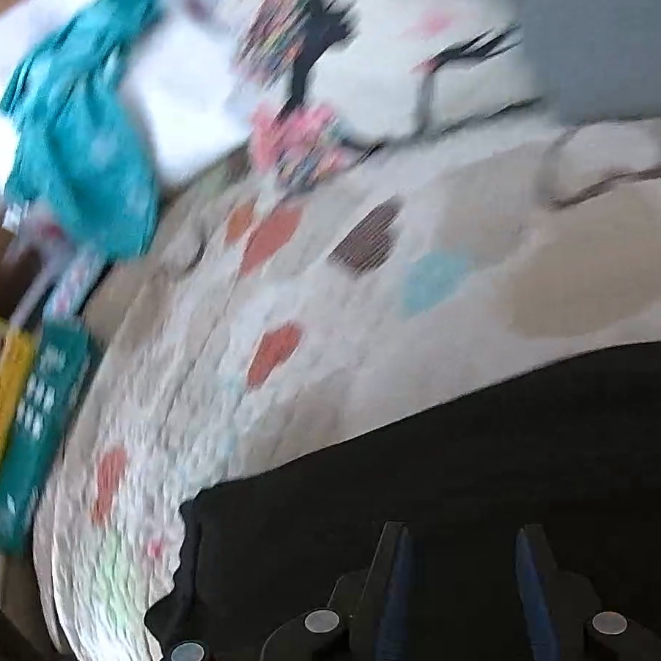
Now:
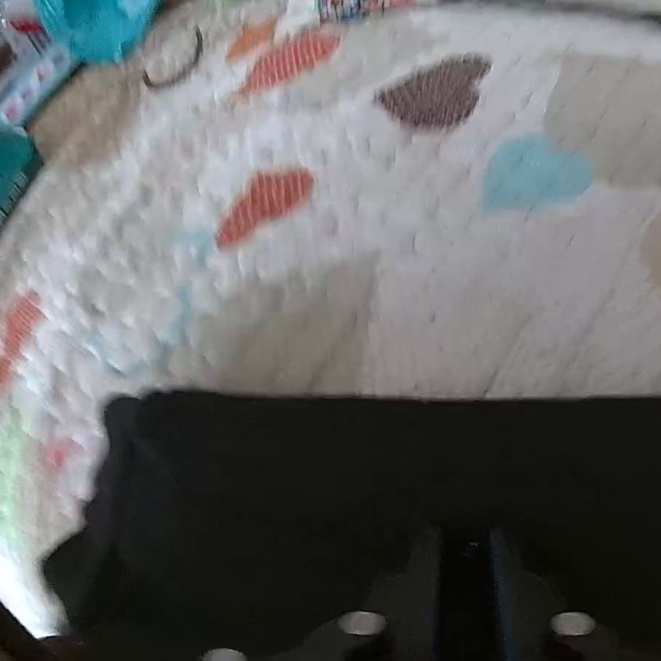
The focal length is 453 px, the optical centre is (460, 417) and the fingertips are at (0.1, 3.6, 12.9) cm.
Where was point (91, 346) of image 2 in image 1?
[173, 473]
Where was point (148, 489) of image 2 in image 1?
[209, 547]
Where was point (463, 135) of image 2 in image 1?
[389, 265]
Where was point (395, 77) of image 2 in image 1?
[340, 235]
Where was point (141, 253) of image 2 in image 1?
[197, 402]
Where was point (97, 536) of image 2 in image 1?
[179, 590]
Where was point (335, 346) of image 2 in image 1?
[327, 435]
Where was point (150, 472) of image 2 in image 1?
[210, 536]
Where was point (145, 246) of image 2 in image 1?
[200, 397]
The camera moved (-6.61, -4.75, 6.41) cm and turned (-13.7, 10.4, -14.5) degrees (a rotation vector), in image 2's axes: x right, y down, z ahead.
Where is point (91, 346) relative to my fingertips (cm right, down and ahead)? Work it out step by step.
In image 1: (173, 473)
Lens distortion: too large to triangulate
Depth by eye ≈ 19.7 cm
Right of the camera ≈ -21.6 cm
Down from the camera ≈ -4.2 cm
From the fingertips = (right, down, depth) - fingertips = (-21.6, -4.2, 19.7) - (0.1, 3.6, 12.9) = (-21.7, -7.8, 6.8) cm
Between the fingers? no
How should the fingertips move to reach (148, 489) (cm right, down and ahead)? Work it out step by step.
In image 1: (209, 547)
Lens distortion: large, but it mostly cancels out here
With the camera's turn undone = (209, 547) rotated by (13.7, -10.4, 14.5) degrees = (82, 361)
Disparity in y = 361 - 489 = -128 px
Pixels from centre = 361 - 417 = -56 px
Depth = (focal length · move down - pixels from centre · move ahead) / disparity = (453 · (-4.75) - (-56) · 6.41) / (-128) = (-2151.75 - (-358.96)) / (-128) = -1792.79 / (-128) = 14.0 cm
Right of the camera ≈ -11.8 cm
Down from the camera ≈ 2.7 cm
From the fingertips = (right, down, depth) - fingertips = (-11.8, 2.7, 14.0) - (0.1, 3.6, 12.9) = (-11.9, -0.9, 1.1) cm
Between the fingers? no
